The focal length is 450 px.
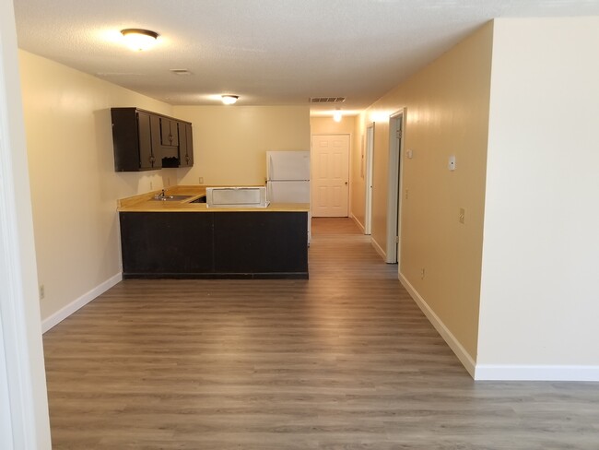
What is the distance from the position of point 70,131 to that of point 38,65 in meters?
0.65

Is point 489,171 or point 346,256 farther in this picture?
point 346,256

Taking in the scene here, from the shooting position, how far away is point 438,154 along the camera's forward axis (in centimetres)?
381

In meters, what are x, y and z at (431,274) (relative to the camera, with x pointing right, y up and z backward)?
(1.20, -0.45, -4.05)

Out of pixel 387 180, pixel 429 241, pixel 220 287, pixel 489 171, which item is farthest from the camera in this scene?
pixel 387 180

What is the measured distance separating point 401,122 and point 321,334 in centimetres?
318

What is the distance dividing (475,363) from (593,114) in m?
1.73

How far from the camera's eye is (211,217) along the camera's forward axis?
5371 millimetres

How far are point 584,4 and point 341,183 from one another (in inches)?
322

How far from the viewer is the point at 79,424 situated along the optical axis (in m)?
2.48

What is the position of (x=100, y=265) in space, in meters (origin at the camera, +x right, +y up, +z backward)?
(-2.17, -0.44, -4.91)

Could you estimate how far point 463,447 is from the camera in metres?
2.28

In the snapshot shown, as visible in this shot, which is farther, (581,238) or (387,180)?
(387,180)

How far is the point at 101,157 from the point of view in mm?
4797

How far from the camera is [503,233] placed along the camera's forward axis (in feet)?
9.37

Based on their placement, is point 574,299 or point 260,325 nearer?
point 574,299

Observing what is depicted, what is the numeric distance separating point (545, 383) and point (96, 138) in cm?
455

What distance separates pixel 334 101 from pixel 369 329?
161 inches

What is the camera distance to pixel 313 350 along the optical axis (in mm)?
3434

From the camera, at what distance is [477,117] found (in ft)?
9.64

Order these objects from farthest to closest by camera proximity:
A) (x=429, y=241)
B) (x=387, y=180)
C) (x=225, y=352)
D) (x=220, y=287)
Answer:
(x=387, y=180)
(x=220, y=287)
(x=429, y=241)
(x=225, y=352)

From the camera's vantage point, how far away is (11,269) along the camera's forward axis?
126 centimetres

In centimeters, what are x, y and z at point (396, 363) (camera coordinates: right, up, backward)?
(70, -100, -322)
